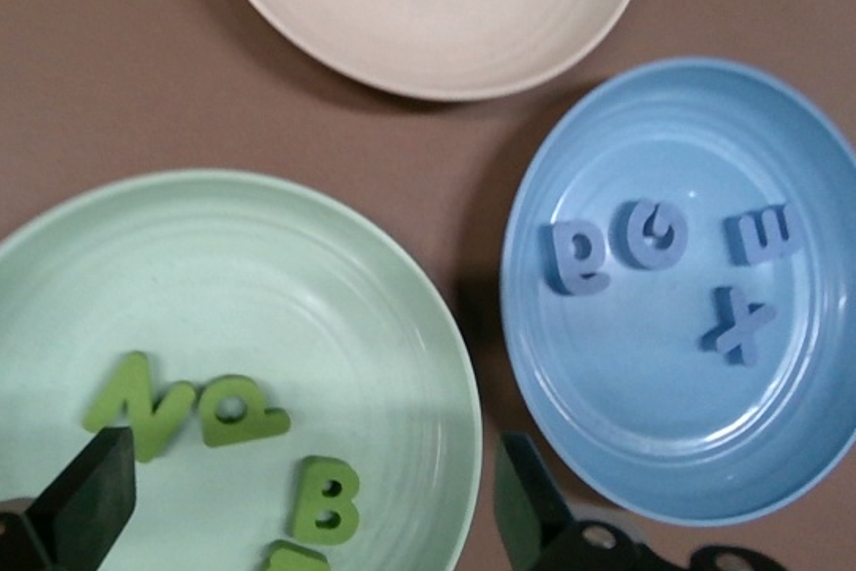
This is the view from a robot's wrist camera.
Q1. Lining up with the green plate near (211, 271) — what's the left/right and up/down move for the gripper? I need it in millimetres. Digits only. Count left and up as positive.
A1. [+44, +41]

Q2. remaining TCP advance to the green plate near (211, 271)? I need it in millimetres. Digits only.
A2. 70

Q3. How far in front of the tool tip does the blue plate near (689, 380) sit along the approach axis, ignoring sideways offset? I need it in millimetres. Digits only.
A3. 114

